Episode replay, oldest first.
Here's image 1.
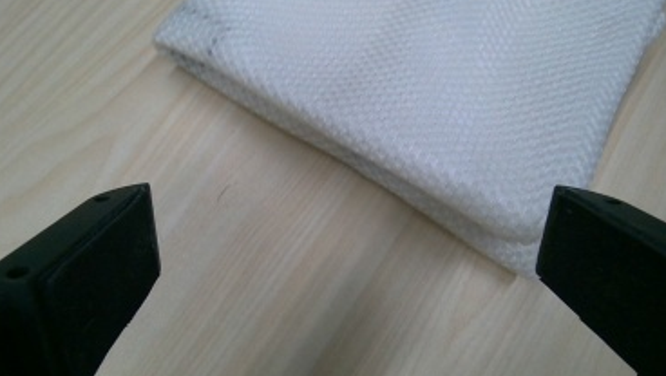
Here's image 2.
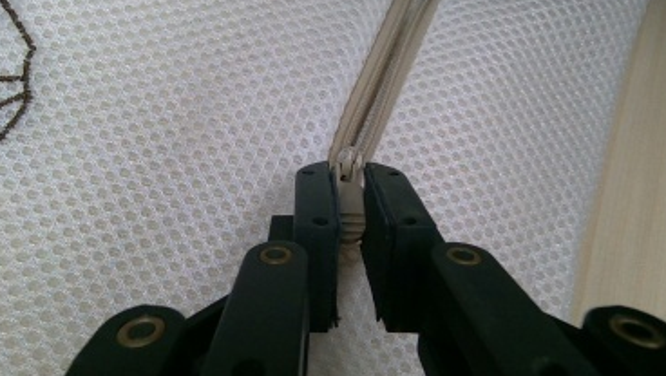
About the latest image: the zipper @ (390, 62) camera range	5 in
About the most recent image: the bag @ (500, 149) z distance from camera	5 in
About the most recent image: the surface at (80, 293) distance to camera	4 in
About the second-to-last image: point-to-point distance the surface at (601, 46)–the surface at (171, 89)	8 in
